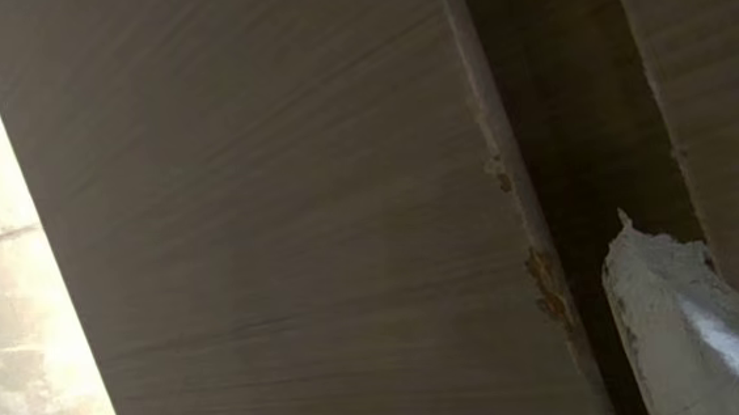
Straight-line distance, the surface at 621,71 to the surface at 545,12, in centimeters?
1.8 centimeters
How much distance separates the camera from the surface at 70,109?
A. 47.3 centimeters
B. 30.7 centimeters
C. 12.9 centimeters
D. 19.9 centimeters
B.
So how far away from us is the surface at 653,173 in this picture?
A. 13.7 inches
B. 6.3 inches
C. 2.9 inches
B.
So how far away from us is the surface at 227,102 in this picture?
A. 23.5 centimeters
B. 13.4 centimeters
A.
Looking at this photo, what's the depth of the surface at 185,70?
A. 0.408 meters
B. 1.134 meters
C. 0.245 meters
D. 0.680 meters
C.
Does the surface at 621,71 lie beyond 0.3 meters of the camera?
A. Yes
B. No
B.
